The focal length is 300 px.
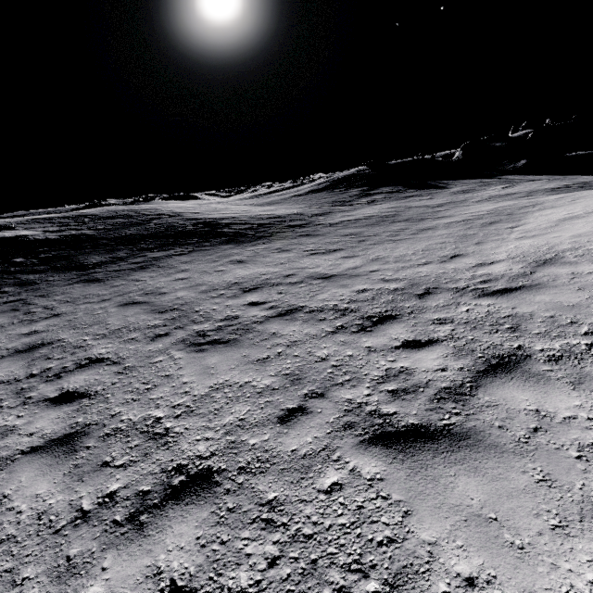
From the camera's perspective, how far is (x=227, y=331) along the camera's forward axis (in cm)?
634

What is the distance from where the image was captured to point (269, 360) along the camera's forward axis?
500cm

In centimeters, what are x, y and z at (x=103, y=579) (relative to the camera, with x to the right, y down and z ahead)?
(-157, 230, 240)

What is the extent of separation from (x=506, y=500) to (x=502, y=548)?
1.25 feet

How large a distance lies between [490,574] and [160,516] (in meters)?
2.72

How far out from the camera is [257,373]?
4.71m

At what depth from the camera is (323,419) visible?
11.9 ft

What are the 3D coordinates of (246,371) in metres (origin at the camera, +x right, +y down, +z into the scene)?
(-0.81, 1.21, 4.83)

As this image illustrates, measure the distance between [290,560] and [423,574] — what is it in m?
0.97

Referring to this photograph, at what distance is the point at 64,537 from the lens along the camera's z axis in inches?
109

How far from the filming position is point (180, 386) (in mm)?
4715

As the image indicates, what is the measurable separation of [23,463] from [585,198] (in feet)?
56.9

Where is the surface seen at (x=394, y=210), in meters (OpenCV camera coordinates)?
(5.69, -4.99, 17.27)

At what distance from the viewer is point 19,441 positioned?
13.5 ft

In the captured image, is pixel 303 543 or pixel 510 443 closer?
pixel 303 543

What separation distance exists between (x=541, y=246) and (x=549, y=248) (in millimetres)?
269

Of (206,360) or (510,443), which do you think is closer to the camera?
(510,443)

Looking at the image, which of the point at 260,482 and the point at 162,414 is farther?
the point at 162,414

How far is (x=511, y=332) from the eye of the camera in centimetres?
451

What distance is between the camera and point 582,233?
7.41 metres

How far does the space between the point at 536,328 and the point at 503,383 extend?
1.52 metres

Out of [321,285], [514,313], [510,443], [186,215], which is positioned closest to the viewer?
[510,443]

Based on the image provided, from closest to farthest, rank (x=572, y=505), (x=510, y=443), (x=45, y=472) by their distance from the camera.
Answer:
(x=572, y=505) < (x=510, y=443) < (x=45, y=472)
